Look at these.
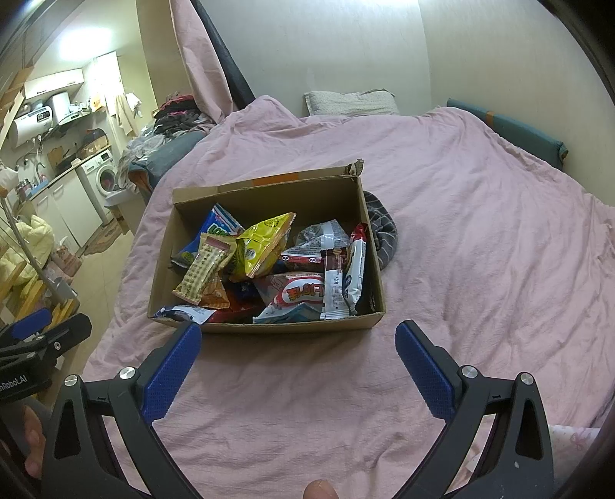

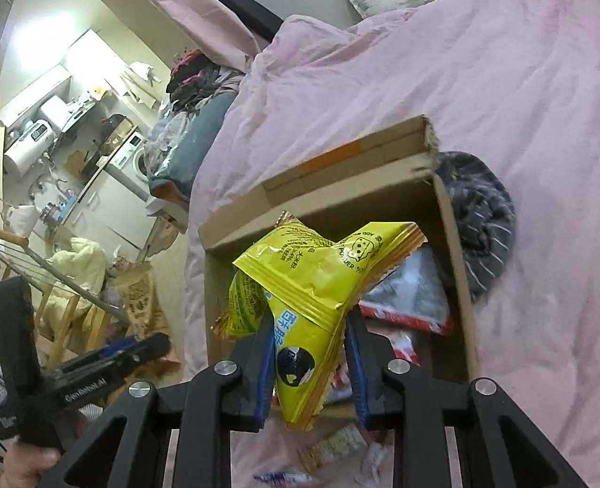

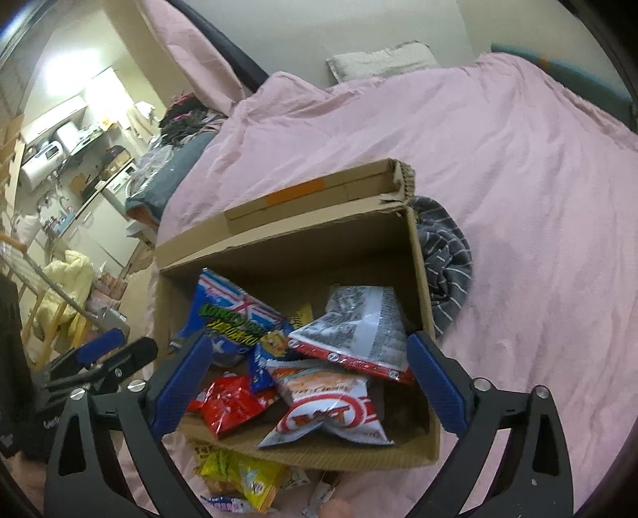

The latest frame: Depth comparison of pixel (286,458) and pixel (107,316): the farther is pixel (107,316).
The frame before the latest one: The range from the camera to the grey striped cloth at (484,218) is 25.9 cm.
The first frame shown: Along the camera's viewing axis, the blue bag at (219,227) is 32.0 cm out.
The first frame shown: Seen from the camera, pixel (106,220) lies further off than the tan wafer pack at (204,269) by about 174.1 cm.
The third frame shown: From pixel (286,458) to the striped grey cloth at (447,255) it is 24.4 cm.
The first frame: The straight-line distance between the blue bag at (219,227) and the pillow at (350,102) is 144.1 cm.
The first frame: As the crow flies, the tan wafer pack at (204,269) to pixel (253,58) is 163.2 cm.
